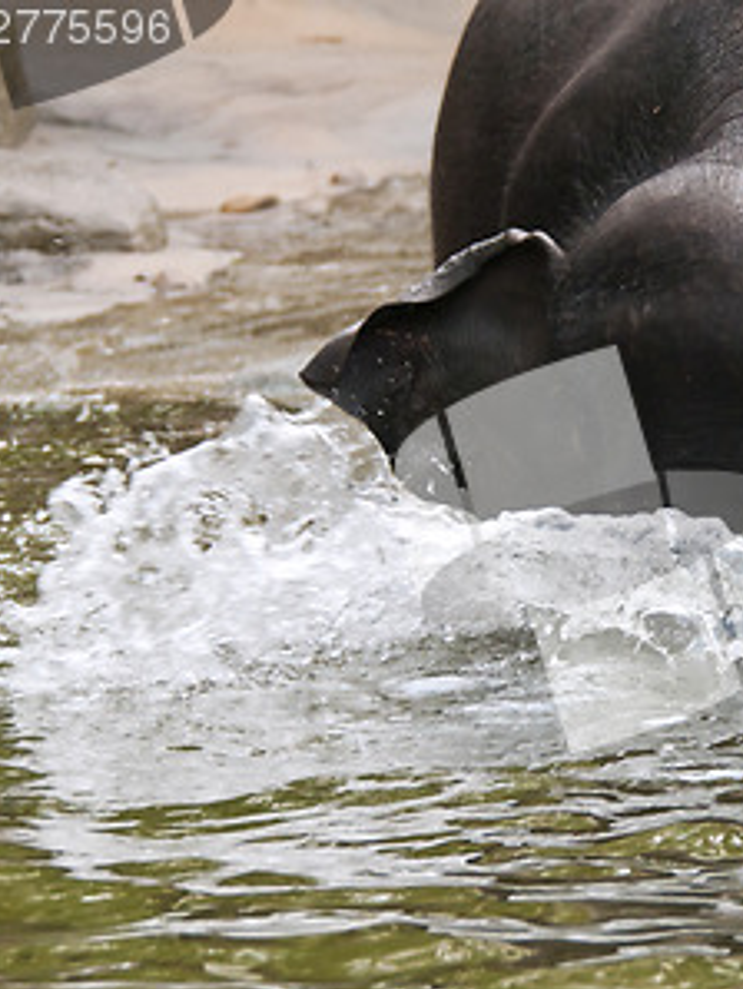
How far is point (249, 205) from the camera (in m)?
21.75
